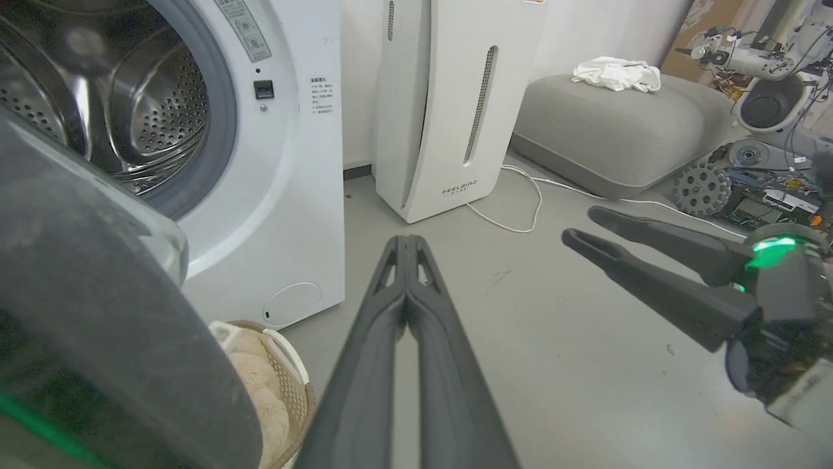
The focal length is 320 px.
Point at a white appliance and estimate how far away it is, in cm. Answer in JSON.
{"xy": [461, 43], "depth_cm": 68.6}
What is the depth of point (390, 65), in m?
0.79
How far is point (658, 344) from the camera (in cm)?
72.1
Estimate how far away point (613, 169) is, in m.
1.18
